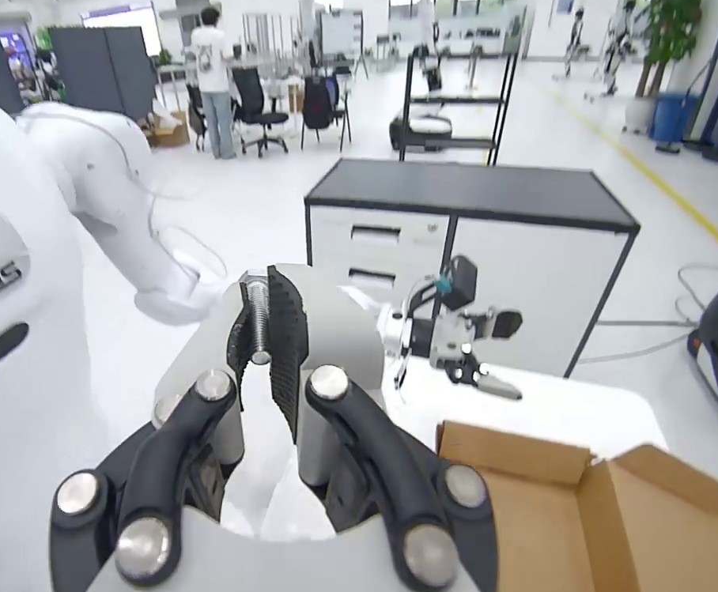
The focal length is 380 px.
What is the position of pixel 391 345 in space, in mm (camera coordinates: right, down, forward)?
(37, 67, 531)

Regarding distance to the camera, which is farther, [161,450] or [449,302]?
[449,302]

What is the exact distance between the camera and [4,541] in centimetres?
27.1

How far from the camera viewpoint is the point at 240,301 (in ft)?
0.369

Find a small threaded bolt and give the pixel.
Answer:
(258, 320)

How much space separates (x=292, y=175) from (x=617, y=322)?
2631mm

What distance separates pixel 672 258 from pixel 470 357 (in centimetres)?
263.0

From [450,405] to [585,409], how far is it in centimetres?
24.7

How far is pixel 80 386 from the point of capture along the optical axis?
32.5 cm

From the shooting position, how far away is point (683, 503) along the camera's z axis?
0.593m

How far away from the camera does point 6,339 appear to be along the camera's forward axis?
225 millimetres

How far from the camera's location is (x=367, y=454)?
0.076 m

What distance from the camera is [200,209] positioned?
2819 millimetres

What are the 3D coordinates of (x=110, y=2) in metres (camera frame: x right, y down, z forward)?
(-3.522, -4.222, 4.698)

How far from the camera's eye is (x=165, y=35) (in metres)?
5.047

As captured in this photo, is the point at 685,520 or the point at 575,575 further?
the point at 685,520

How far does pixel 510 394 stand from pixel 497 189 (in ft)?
2.125

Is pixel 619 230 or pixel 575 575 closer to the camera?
pixel 575 575
